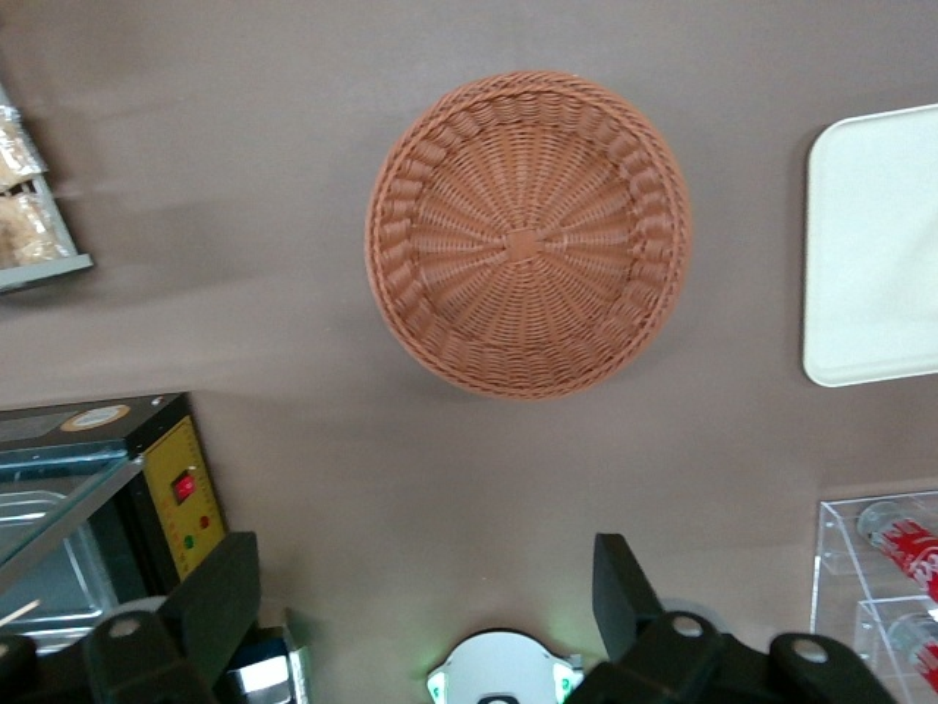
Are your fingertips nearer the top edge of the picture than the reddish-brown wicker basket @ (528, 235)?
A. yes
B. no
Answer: B
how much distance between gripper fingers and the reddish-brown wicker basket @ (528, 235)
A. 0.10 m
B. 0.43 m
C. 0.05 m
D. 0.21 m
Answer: B
